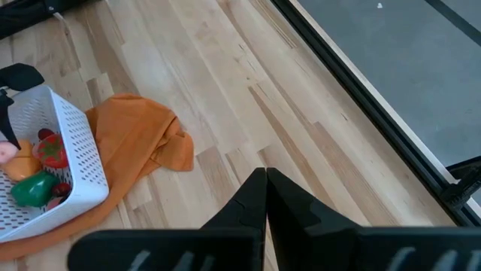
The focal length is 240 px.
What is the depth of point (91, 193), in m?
0.338
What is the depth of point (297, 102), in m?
0.419
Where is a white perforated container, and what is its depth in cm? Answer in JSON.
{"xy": [39, 111], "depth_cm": 39.6}
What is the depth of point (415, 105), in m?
1.304
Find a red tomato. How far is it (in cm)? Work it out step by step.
Position in the image: (50, 150)
Opposite edges: (48, 136), (54, 167)
Apparent size = sqrt((54 - 48)**2 + (167 - 136)**2) = 32 px
Real size ~ 5.0 cm
Distance from the camera = focal length * real size / apparent size = 240 * 5.0 / 32 = 37.5 cm
